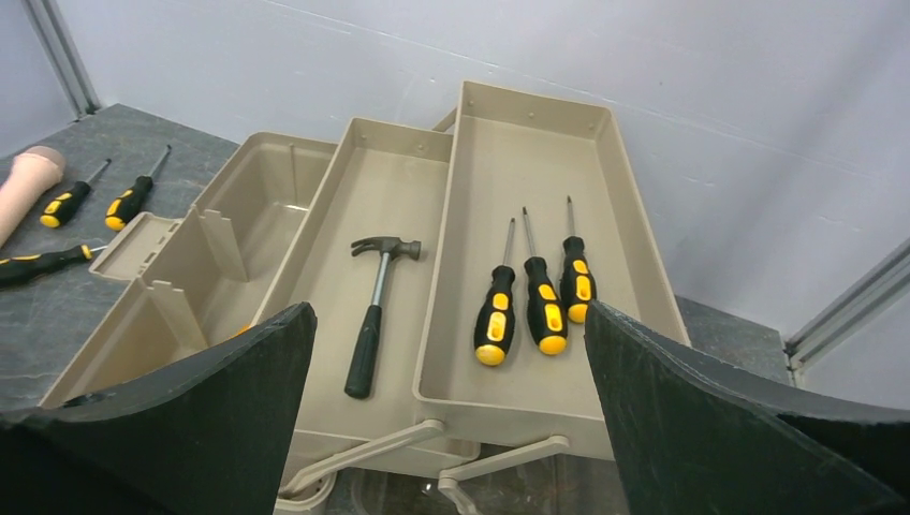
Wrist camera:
**distance from the black-and-yellow screwdriver handle at pixel (494, 327) to the hammer at pixel (390, 246) (cm)?**
17.6cm

**How wide does the hand have to open to take the black-and-yellow screwdriver handle at pixel (494, 327) (cm)?**
2.3cm

**Which object lies further away from the lens, the hammer or the toolbox at pixel (532, 129)?**
the toolbox

